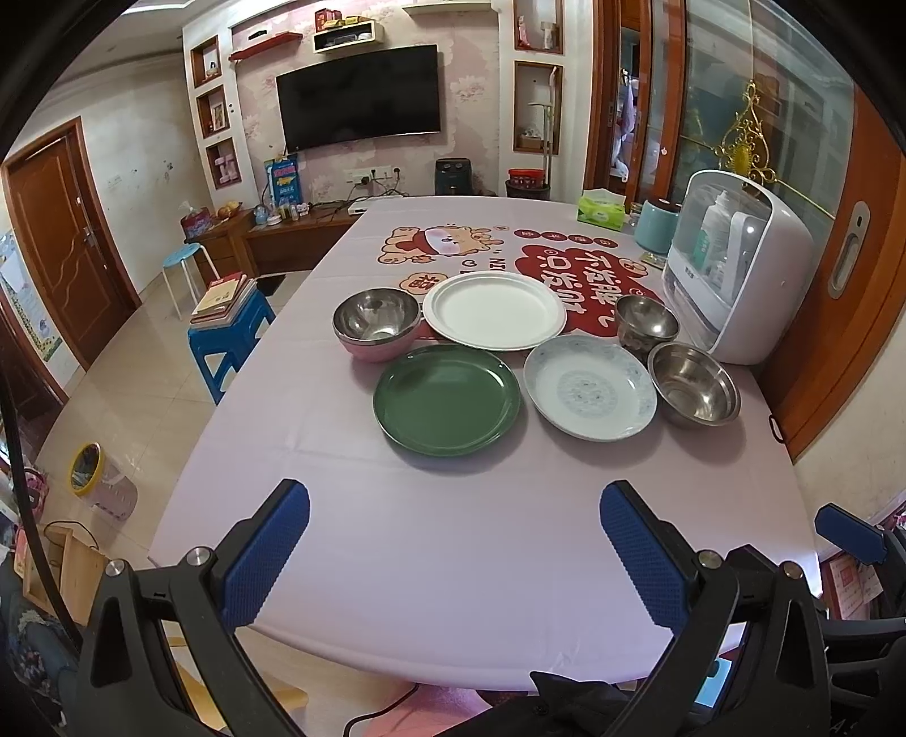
> Size comparison in the real world: which is bigger, the white plate at (593, 390) or the steel bowl at (646, 323)?
white plate
> If the white plate at (593, 390) were picked up and set down at the green plate at (441, 400), which way would it have moved across the image: left or right?
left
> Quick one: in the image, is the green plate at (441, 400) right of the steel bowl at (646, 323) or left of it?
left
> With the gripper fingers opening to 30 cm, is the green plate at (441, 400) too wide to fit between them? (Y/N)
N
